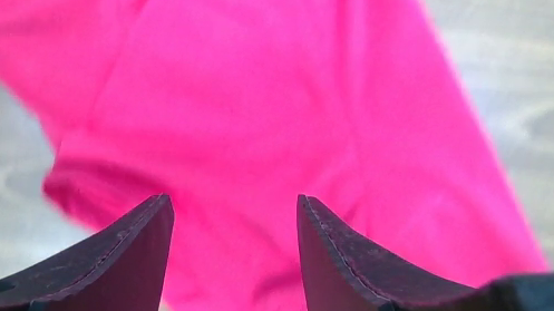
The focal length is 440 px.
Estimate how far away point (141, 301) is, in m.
0.111
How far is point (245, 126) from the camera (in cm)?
23.4
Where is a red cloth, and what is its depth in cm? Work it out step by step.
Pixel: (221, 47)
Opposite edges: (80, 220), (419, 8)
Apparent size = √((419 - 80)² + (220 - 8)²) = 400 px
True size ≈ 22.4 cm
Depth = focal length × true size / apparent size = 440 × 22.4 / 400 = 24.6 cm
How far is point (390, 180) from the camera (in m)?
0.244
